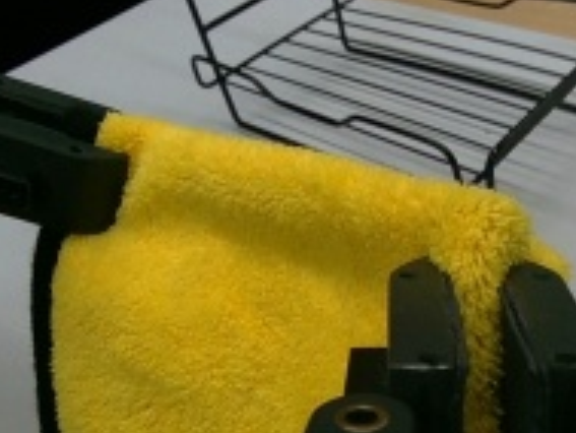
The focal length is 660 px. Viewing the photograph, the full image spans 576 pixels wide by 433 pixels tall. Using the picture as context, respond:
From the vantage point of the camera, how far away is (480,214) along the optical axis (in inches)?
3.98

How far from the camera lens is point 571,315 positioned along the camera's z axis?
80mm

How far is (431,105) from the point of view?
40.7cm

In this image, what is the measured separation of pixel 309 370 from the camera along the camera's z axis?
0.13 m

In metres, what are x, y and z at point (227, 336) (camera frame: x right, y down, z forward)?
(-0.013, 0.027, 0.151)

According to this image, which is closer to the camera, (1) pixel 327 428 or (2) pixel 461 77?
(1) pixel 327 428

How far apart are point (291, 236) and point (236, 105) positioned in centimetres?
34.2

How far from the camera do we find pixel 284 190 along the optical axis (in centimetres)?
13.1

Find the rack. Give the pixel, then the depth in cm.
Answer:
[422,65], 44.4 cm

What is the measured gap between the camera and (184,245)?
6.45 inches

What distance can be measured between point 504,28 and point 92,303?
0.38 m

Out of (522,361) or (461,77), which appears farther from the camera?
(461,77)

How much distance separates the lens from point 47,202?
0.17m

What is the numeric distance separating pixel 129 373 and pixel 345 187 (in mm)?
76

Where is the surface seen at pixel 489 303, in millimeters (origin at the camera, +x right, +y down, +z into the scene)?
(29, 12, 92)

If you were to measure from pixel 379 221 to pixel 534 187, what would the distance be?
0.783 ft

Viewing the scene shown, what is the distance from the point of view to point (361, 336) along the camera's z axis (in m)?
0.12

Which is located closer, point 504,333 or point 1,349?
point 504,333
